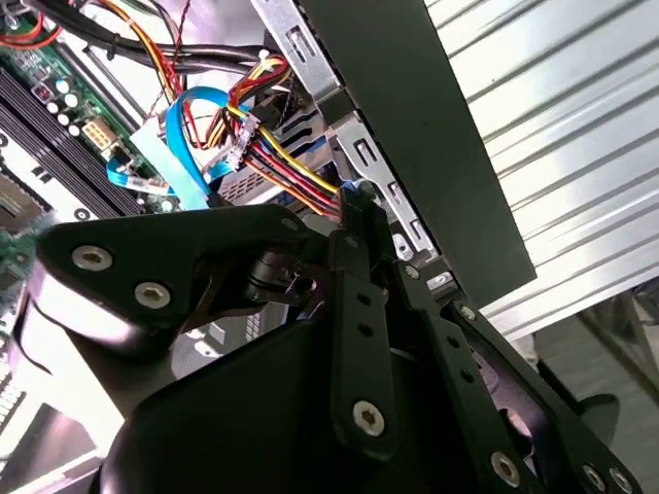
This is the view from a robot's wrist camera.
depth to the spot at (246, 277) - 109 millimeters
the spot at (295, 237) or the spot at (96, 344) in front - the spot at (96, 344)
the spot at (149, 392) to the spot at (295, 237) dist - 54 millimeters
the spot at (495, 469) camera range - 66 millimeters
